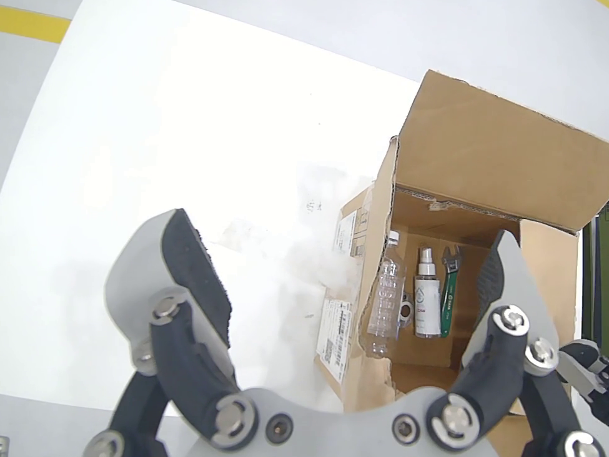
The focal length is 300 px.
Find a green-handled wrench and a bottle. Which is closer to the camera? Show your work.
Green-handled wrench: at (450, 260), depth ≈ 51.6 cm
Bottle: at (428, 287), depth ≈ 46.5 cm
Compare the depths: 46.5 < 51.6
Closer to the camera: bottle
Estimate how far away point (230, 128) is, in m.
0.452
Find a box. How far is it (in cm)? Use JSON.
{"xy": [472, 166], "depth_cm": 33.1}
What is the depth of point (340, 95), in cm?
51.5
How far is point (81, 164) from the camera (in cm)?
38.5
